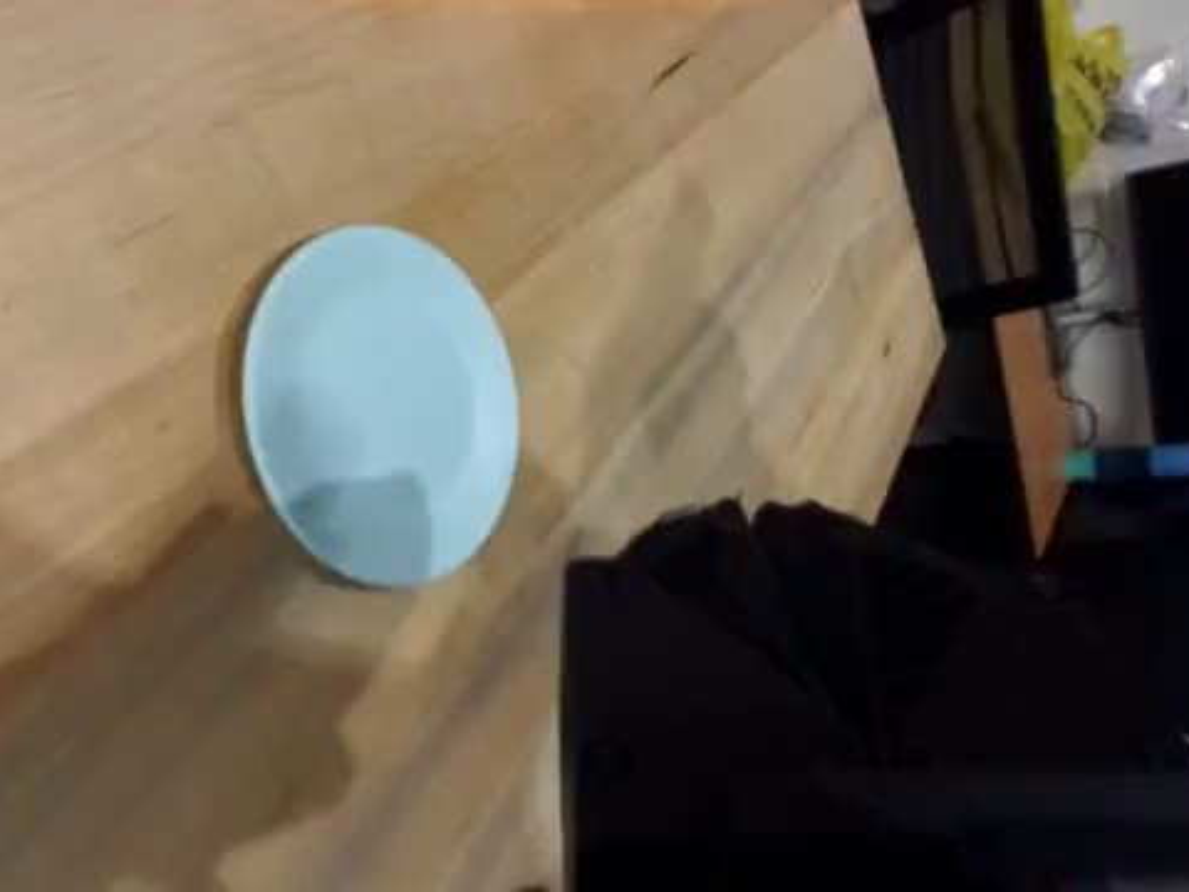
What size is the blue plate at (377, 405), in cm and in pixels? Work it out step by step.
True size: about 11.3 cm
Edge pixels: (378, 229), (378, 585)
Apparent size = 585 - 229 = 356 px
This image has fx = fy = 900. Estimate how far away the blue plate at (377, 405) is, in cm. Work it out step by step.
Depth = focal length * true size / apparent size = 900 * 11.3 / 356 = 28.6 cm
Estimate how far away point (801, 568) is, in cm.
17.0
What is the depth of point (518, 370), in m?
0.35
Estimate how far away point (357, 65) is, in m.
0.30
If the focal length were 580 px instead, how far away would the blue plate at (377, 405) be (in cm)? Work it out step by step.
Depth = focal length * true size / apparent size = 580 * 11.3 / 356 = 18.4 cm
